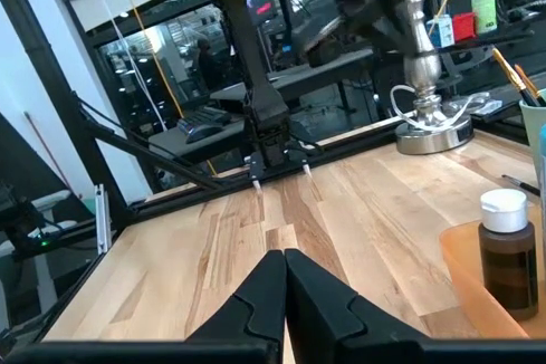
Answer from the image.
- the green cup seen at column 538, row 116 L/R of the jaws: right
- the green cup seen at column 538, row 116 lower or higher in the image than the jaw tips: higher
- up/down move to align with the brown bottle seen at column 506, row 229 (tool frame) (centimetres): down by 5.0
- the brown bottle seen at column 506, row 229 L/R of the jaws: right
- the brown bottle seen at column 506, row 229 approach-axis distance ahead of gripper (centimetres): 12.8
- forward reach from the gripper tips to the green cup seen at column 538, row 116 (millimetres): 273
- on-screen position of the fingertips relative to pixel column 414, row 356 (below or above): above
